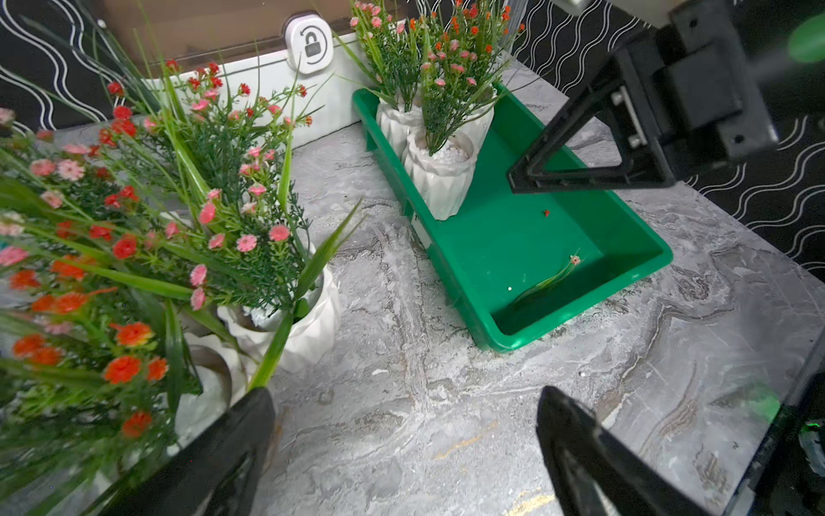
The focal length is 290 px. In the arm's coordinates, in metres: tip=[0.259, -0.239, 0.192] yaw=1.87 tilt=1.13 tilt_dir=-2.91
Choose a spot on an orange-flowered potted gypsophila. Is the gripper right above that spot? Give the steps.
Orange-flowered potted gypsophila: at (96, 377)
Spot straight below the gripper: (377, 453)
Gap right in the picture: about -0.122 m
Gap up in the picture: about 0.014 m
Picture right, in the arm's axes = (cos(yaw), sin(yaw)) = (cos(1.87), sin(1.87)) = (-0.295, 0.956)
Picture up, in the arm's axes = (-sin(yaw), cos(yaw)) = (-0.956, -0.295)
Move = gap right * picture right + gap up * picture up = -0.122 * (-0.295, 0.956) + 0.014 * (-0.956, -0.295) = (0.023, -0.121) m
Target = tip + move = (0.259, -0.239) + (0.023, -0.121) = (0.282, -0.360) m
Distance to move = sqrt(0.023^2 + (-0.121)^2) = 0.123 m
Lined up (within 0.02 m)? 0.123 >= 0.02, so no
